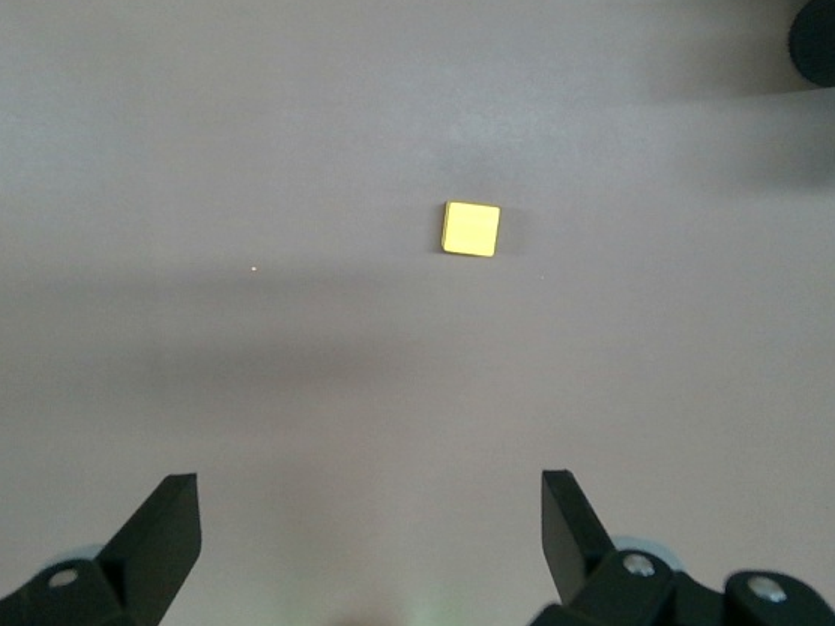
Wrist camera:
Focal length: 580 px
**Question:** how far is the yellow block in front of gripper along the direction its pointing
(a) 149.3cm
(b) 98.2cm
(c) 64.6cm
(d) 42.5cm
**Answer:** d

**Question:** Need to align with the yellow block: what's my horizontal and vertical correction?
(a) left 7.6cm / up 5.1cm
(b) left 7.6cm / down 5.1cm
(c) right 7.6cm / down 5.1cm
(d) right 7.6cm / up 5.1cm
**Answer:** d

